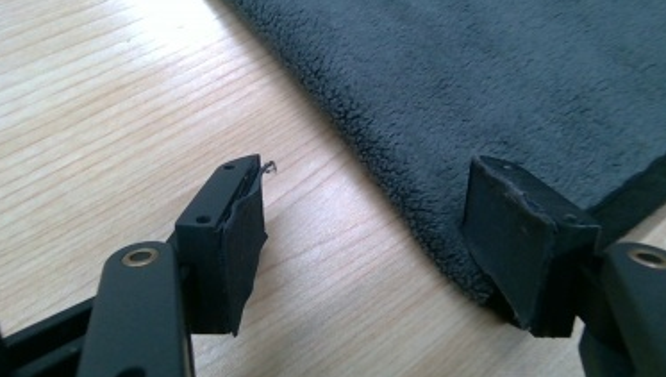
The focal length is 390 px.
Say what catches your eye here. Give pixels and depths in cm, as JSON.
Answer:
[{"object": "dark grey fleece cloth", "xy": [520, 52], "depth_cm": 13.5}]

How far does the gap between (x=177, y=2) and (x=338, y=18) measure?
0.233 ft

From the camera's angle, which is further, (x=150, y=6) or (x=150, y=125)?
(x=150, y=6)

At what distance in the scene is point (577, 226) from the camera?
0.214 ft

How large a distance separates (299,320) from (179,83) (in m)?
0.09

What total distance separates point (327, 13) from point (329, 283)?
94 millimetres

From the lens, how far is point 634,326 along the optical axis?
0.05 metres

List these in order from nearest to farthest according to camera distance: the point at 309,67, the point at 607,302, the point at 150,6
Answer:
the point at 607,302
the point at 309,67
the point at 150,6

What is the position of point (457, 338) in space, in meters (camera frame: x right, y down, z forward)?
(0.032, 0.039, 0.101)

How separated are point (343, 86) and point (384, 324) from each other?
0.07m

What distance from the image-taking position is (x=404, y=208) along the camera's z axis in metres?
0.10

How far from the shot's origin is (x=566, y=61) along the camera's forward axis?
13.4 centimetres

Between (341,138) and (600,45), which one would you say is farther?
(600,45)

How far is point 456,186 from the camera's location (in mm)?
100

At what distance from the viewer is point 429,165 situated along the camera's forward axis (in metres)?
0.10

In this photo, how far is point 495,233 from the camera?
0.08 metres

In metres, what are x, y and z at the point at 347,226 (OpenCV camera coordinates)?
(0.004, 0.011, 0.114)

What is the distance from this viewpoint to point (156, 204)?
0.12 metres
